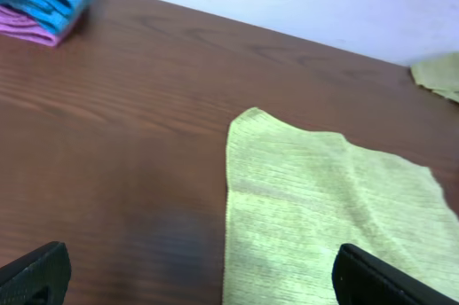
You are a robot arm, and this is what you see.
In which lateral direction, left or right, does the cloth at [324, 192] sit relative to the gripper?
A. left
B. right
B.
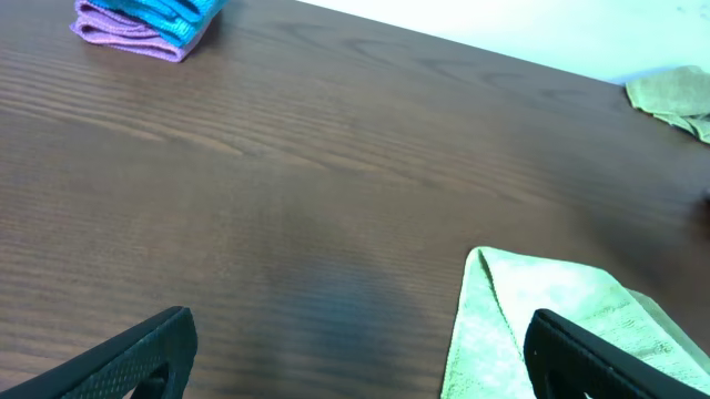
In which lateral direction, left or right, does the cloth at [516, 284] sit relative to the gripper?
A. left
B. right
B.
